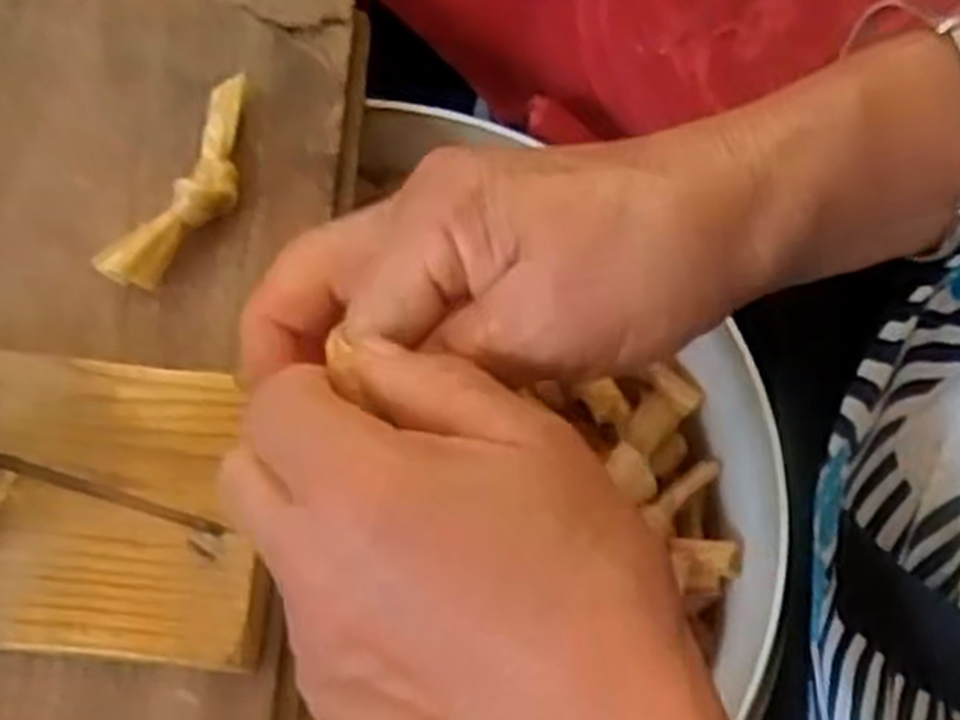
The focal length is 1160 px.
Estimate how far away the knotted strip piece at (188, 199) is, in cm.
38.1
